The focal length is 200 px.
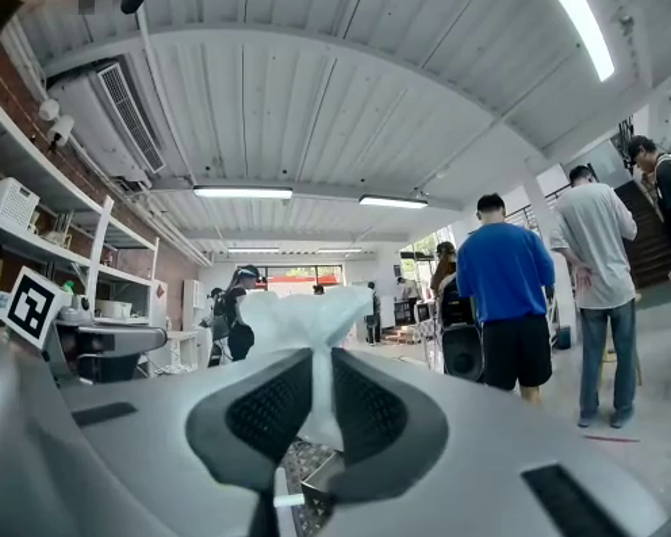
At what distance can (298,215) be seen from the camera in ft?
12.558

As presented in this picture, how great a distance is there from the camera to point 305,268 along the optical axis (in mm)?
5055

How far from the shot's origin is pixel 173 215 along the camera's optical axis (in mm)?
3185

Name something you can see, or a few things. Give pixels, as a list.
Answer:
- wad [303,313]

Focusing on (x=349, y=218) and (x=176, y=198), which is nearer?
(x=176, y=198)

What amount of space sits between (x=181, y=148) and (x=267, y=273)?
11.597 ft

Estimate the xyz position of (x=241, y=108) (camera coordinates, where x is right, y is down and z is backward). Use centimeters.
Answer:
(-88.8, -150.3, -148.4)

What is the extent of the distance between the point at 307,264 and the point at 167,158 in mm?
3724

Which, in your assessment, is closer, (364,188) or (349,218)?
(364,188)

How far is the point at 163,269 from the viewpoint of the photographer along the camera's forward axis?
10.649 ft

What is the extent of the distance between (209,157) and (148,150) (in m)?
0.747

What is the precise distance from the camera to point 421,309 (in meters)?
2.669

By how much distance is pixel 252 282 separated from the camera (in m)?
1.940

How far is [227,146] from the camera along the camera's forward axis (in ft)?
6.271

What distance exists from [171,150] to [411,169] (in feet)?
10.508

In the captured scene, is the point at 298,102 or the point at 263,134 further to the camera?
the point at 263,134

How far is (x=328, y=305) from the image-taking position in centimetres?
11.0

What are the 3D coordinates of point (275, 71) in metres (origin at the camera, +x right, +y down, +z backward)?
(-0.482, -1.604, -1.185)
